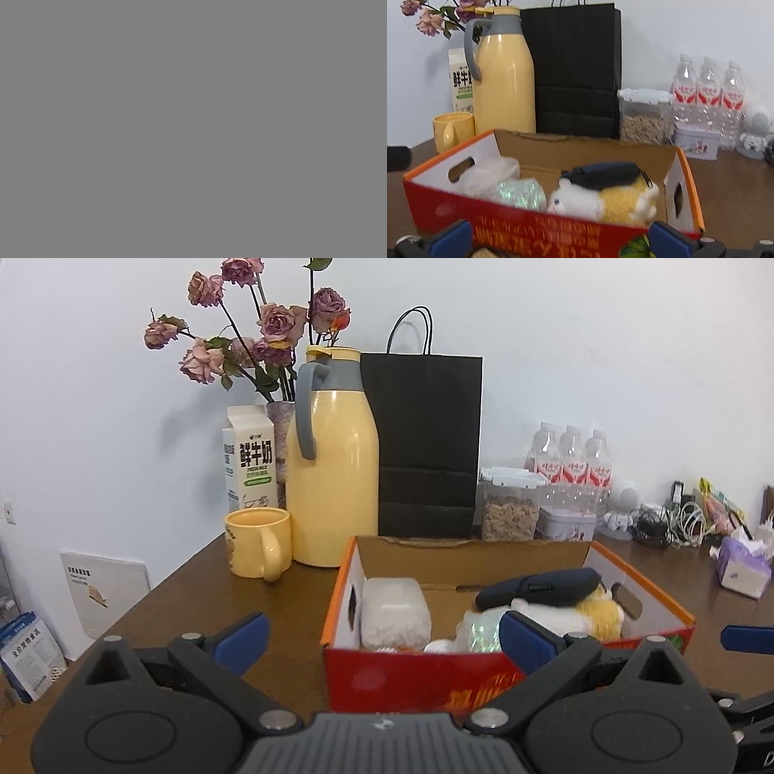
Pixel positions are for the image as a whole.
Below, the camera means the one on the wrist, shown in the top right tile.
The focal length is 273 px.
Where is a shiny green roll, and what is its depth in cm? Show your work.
Pixel: (521, 194)
Edge pixels: (495, 190), (545, 196)
Apparent size = √((545 - 495)² + (196 - 190)²) = 50 px
Physical size ≈ 5.8 cm
Depth = focal length × physical size / apparent size = 273 × 5.8 / 50 = 31.7 cm
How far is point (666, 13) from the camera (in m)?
0.581
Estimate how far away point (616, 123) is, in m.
0.629
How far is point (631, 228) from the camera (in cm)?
21.4
